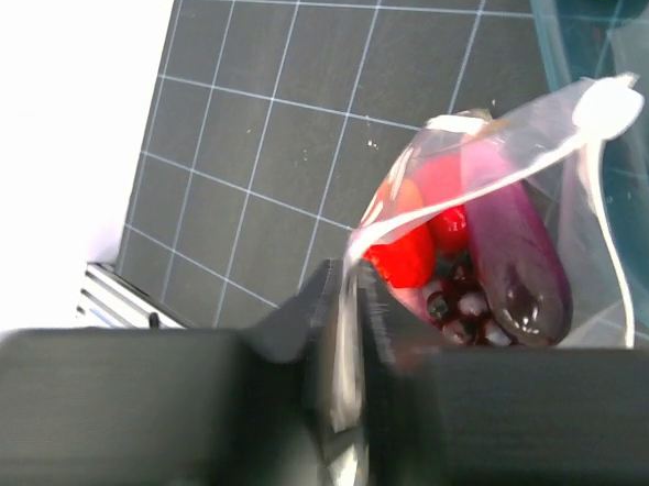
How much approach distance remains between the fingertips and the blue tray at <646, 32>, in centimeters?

22.1 centimeters ahead.

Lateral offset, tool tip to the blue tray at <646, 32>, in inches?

Roughly 8.4 inches right.

